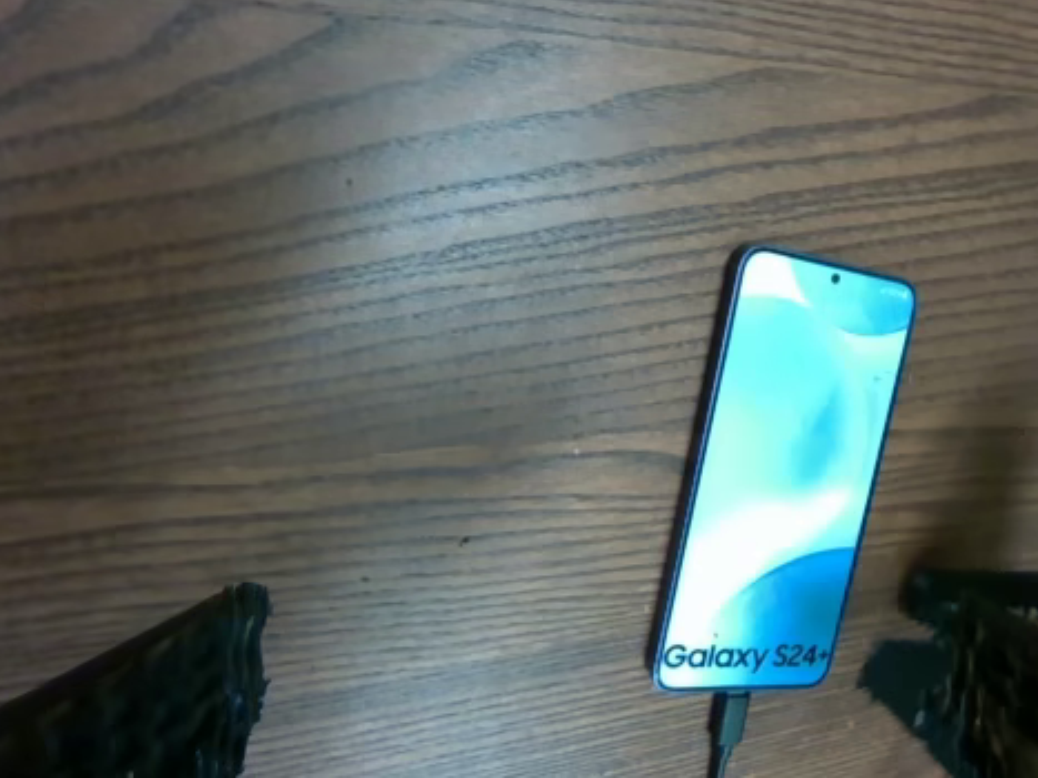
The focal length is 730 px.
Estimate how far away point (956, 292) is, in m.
0.277
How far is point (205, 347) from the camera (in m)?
0.191
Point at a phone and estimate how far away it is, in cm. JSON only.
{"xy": [819, 314], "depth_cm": 24.6}
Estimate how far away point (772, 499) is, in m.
0.254
